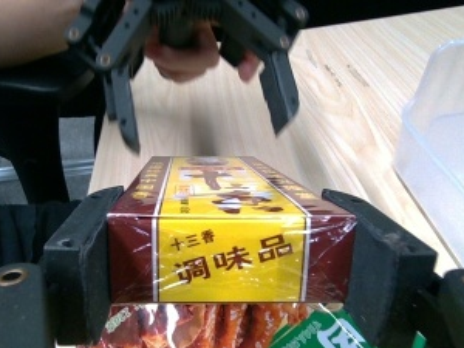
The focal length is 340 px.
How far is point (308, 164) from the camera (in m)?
0.287
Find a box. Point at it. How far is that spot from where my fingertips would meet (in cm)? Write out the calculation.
Where the fingertips would meet: pixel (215, 205), depth ~ 11.2 cm
Box: pixel (226, 235), depth ~ 7.8 cm
Ahead = object depth - fingertip depth = 7.8 - 11.2 = -3.4 cm
Right of the fingertips ~ 0.0 cm
Down from the fingertips ~ 0.5 cm
Total distance = sqrt(ahead**2 + right**2 + down**2) = sqrt((-3.4)**2 + 0.0**2 + 0.5**2) = 3.4 cm
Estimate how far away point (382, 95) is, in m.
0.343
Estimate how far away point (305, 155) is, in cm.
29.5
